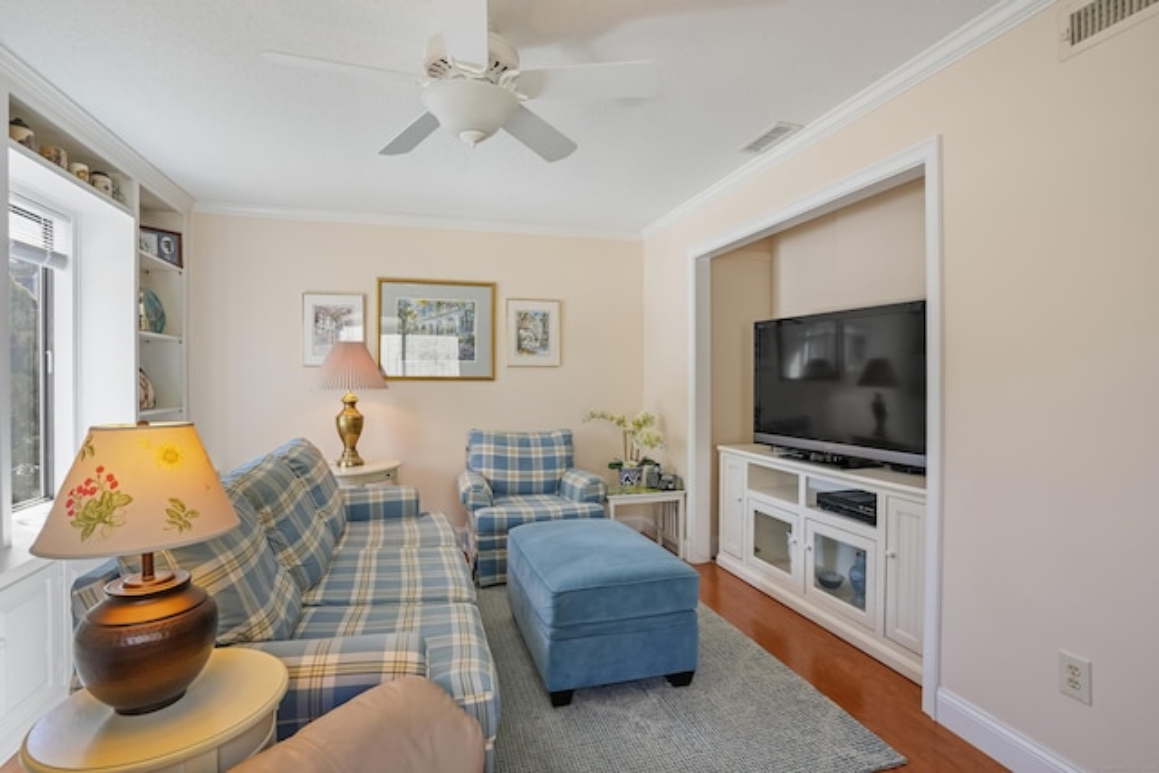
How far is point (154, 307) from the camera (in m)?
3.49
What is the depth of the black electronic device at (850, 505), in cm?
270.5
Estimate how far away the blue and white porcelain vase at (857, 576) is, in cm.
269.5
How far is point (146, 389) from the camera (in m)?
3.33
